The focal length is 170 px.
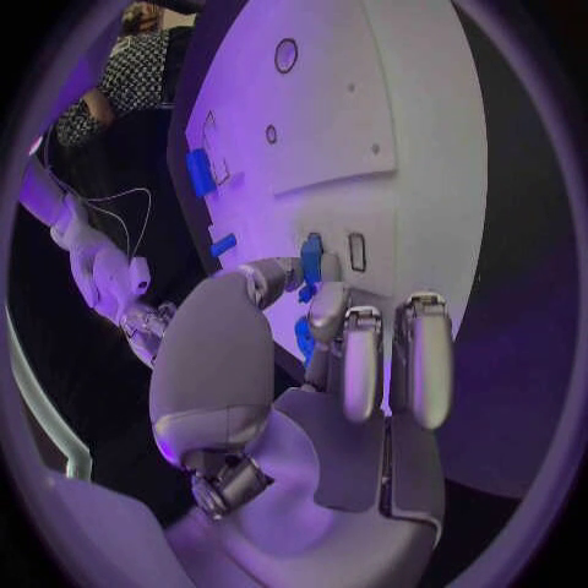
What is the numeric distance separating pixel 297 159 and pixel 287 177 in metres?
0.016

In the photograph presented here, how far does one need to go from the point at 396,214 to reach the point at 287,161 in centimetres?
8.5

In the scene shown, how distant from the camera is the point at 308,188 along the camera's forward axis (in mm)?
118

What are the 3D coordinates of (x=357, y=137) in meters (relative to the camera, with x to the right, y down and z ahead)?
(0.034, -0.072, 0.074)

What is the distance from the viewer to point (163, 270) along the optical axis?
44.0cm

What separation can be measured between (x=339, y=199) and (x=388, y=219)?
1.38 inches

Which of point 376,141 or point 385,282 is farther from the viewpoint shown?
point 385,282

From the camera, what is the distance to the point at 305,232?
136mm

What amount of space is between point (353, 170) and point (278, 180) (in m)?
0.067

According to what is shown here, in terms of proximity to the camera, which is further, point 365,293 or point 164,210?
point 164,210

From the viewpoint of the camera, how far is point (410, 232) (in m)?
0.083

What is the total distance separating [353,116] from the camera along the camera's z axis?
0.069 meters

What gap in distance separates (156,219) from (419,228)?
0.619 metres

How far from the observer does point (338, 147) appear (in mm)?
84

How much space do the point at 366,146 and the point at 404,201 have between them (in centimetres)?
3.3

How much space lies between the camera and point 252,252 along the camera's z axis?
21.3 centimetres

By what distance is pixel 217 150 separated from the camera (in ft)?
0.488

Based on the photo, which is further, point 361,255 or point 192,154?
point 192,154

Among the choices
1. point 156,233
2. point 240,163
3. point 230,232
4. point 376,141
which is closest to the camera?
point 376,141

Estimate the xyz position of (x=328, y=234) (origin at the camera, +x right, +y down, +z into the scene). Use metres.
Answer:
(0.024, -0.037, 0.121)

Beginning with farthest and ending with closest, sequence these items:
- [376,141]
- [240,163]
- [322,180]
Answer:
[240,163] > [322,180] > [376,141]

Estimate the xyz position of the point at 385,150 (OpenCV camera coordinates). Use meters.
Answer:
(0.047, -0.062, 0.068)

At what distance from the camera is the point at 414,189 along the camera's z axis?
0.071 meters
